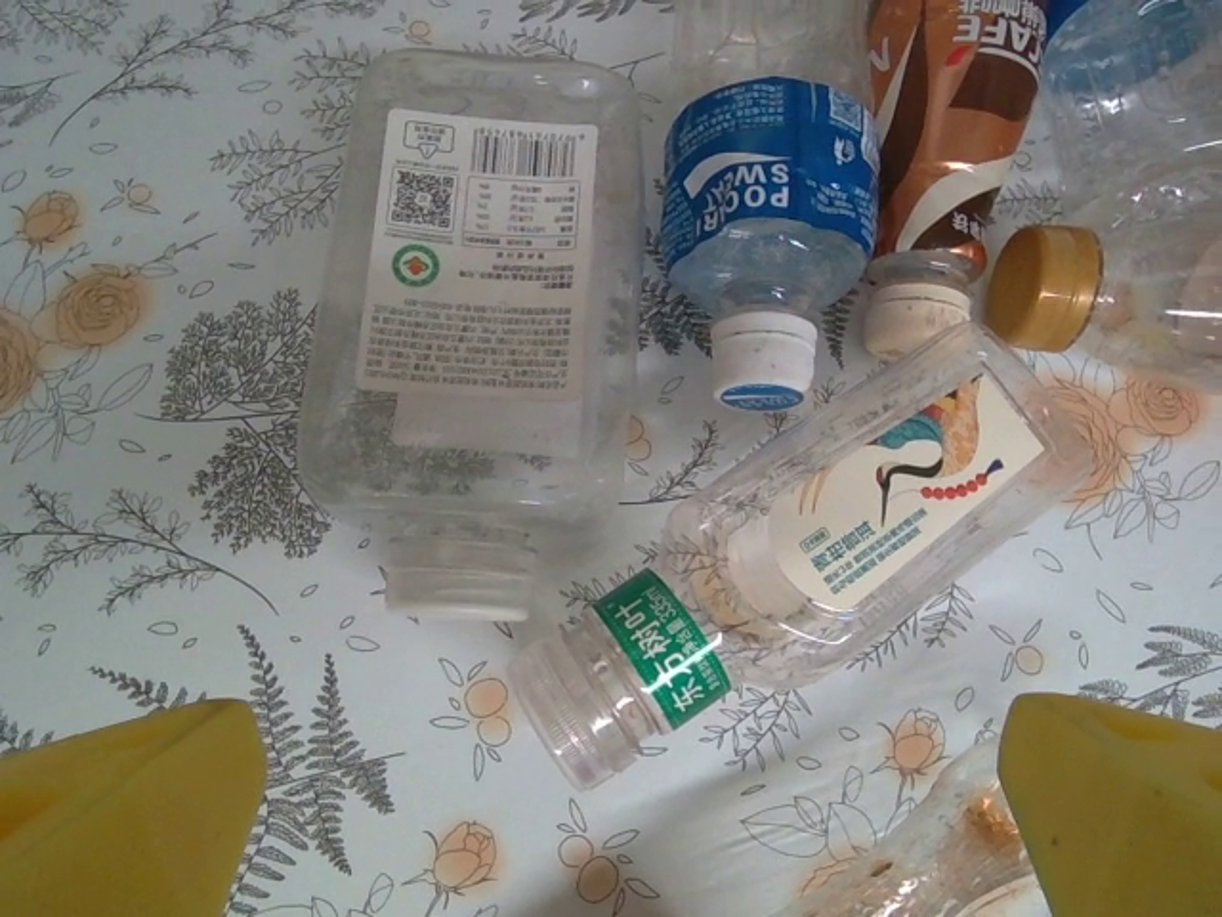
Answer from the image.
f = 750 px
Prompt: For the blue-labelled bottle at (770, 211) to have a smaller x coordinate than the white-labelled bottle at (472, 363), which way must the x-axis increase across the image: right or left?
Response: left

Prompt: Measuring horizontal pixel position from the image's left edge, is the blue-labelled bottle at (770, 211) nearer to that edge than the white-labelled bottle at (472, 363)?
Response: no

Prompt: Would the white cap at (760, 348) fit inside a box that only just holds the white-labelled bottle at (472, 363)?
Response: yes

